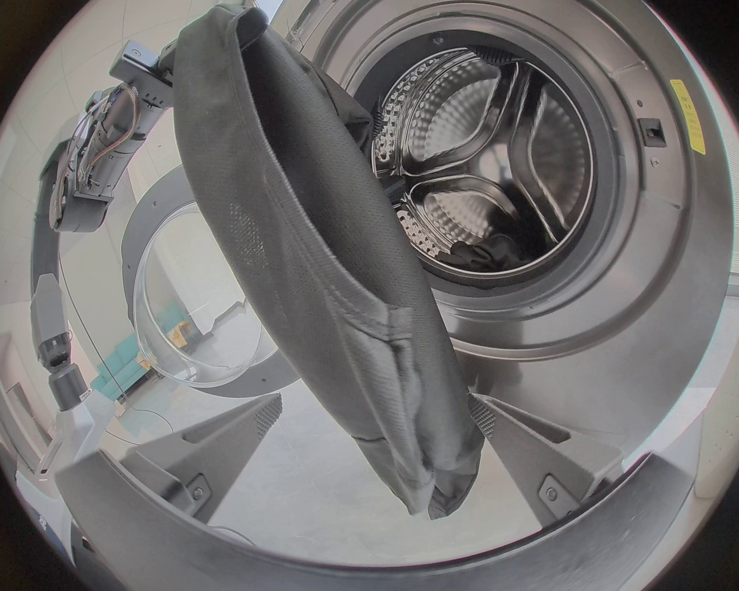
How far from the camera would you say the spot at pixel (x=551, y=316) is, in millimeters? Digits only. 160
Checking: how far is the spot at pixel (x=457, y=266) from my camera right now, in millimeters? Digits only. 301
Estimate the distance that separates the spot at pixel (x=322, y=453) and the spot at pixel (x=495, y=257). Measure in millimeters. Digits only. 585
